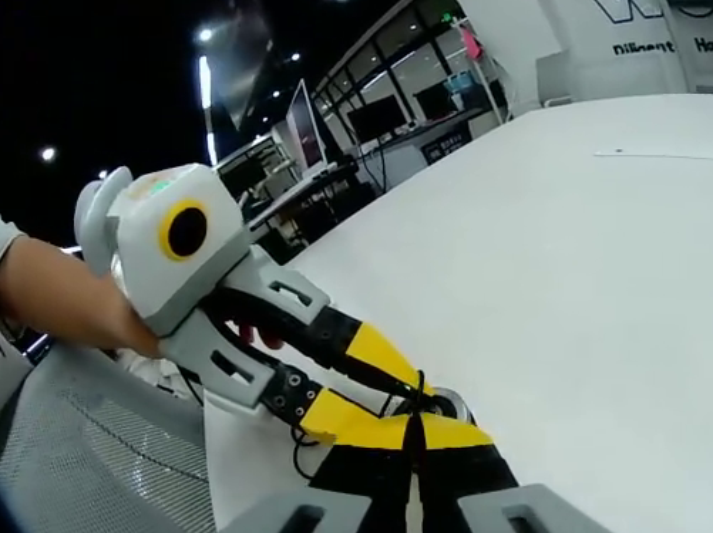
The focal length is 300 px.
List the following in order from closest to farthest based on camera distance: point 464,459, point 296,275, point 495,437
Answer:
point 464,459 < point 495,437 < point 296,275

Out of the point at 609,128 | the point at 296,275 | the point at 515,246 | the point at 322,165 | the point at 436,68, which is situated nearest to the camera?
the point at 296,275

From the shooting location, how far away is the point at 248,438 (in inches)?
8.17

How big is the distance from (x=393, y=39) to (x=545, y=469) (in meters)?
4.29

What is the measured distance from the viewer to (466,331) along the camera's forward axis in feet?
0.62

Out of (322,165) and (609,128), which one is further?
(322,165)

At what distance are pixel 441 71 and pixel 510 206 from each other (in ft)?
11.73

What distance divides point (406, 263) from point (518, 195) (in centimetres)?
16.5

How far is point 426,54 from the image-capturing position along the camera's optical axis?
2.95 meters

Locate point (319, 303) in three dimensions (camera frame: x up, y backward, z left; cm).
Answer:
(-1.9, -15.8, 2.0)

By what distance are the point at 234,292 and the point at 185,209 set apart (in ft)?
0.18

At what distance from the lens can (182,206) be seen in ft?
0.39

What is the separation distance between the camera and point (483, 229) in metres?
0.30

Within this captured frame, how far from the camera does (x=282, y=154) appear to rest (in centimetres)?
448.2

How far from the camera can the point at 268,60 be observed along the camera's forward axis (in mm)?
528

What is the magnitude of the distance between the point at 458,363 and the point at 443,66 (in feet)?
12.37

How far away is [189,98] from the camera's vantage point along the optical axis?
282.2 cm

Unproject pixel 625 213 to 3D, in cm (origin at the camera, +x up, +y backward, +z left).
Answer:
(4.9, -18.0, -22.8)

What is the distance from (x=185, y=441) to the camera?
0.24m

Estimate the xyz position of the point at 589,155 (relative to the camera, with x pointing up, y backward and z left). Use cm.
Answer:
(16.5, -31.4, -32.5)

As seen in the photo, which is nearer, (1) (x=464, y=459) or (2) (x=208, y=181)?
(1) (x=464, y=459)

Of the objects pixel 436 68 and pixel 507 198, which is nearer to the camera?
pixel 507 198

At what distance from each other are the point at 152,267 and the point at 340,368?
105 mm
